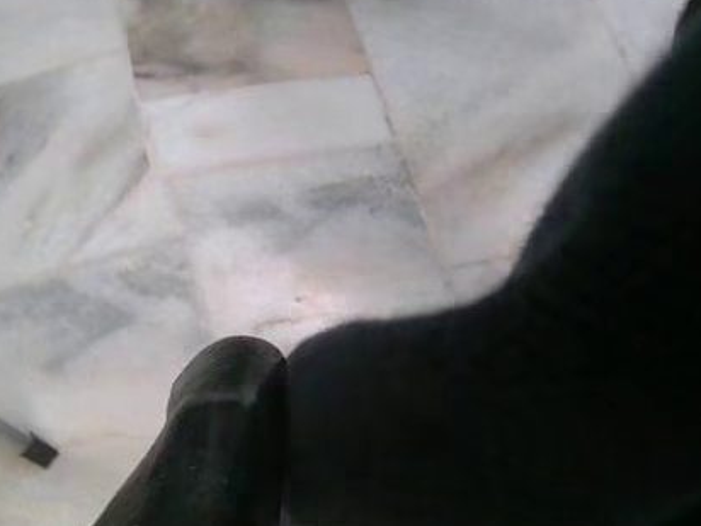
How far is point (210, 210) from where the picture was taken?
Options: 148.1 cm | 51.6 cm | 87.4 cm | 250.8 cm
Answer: 87.4 cm
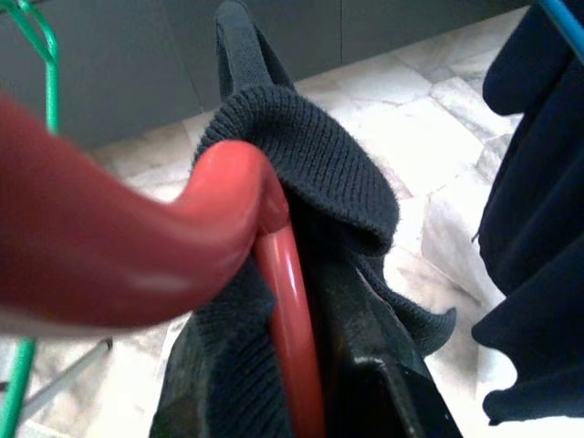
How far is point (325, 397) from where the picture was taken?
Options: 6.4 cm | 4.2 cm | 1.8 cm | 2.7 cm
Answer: 6.4 cm
